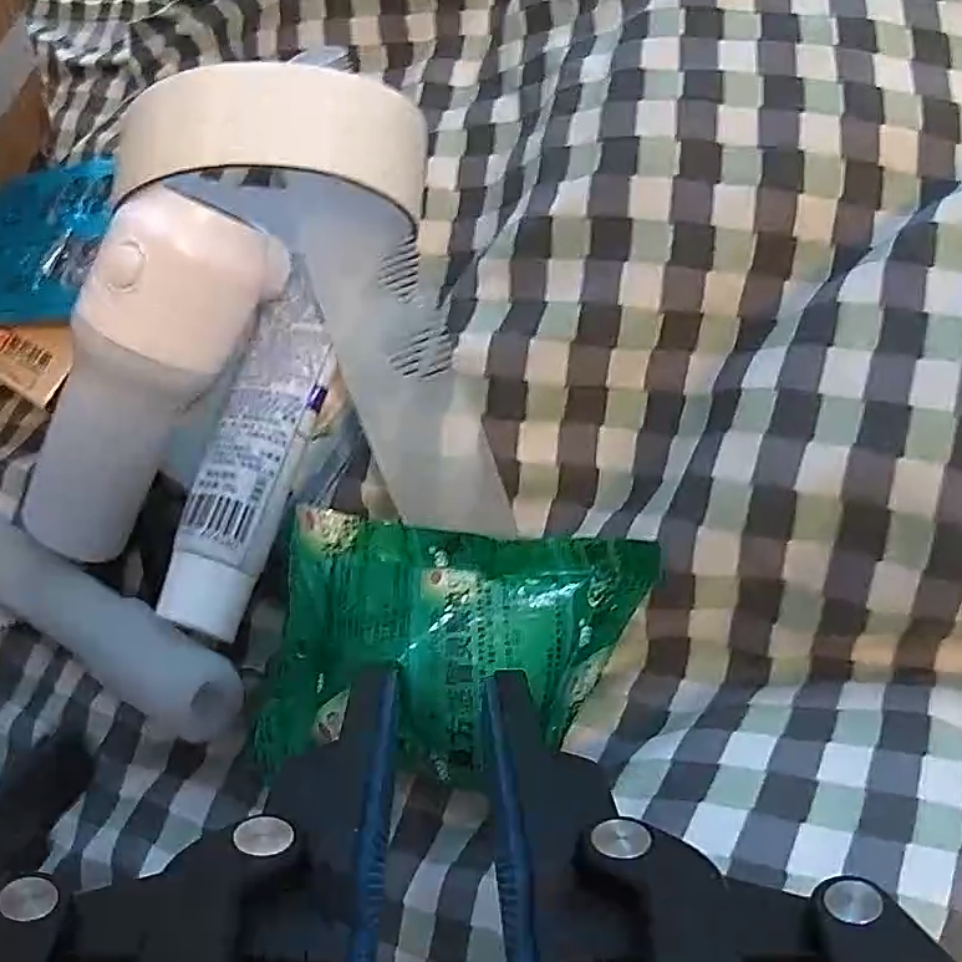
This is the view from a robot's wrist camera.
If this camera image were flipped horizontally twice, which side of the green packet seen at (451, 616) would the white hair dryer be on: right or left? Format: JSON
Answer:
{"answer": "left"}
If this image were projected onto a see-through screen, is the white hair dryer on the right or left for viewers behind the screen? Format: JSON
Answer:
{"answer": "right"}
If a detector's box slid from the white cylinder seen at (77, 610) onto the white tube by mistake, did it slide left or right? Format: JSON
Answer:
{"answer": "right"}
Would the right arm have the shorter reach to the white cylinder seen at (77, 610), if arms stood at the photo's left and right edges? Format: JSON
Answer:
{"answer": "no"}
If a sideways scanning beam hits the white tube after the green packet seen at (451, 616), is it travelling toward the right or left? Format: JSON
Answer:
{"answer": "left"}
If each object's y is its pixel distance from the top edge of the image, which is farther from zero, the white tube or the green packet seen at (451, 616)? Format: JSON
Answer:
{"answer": "the green packet"}
